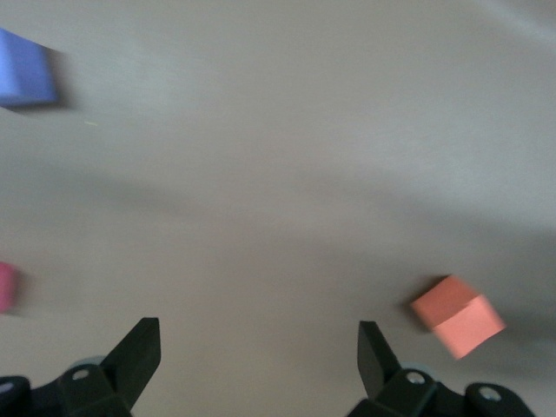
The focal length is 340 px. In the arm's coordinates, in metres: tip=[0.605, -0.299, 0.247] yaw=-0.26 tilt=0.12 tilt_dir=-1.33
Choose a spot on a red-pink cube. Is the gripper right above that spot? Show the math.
Red-pink cube: pixel (5, 287)
Going straight down, the gripper lands at: (260, 223)
Gap right in the image ≈ -0.318 m
Gap up in the image ≈ -0.072 m
Image right, in the arm's axes = (cos(yaw), sin(yaw)) = (cos(-0.26), sin(-0.26)) = (0.966, -0.257)
Image up, in the arm's axes = (-sin(yaw), cos(yaw)) = (0.257, 0.966)
Move = gap right × image right + gap up × image up = -0.318 × (0.966, -0.257) + (-0.072) × (0.257, 0.966) = (-0.326, 0.012) m
Target = tip + move = (0.605, -0.299) + (-0.326, 0.012) = (0.279, -0.287) m
Distance to move = √((-0.326)² + 0.012²) = 0.326 m
Lined up (within 0.02 m)? 0.326 ≥ 0.02, so no
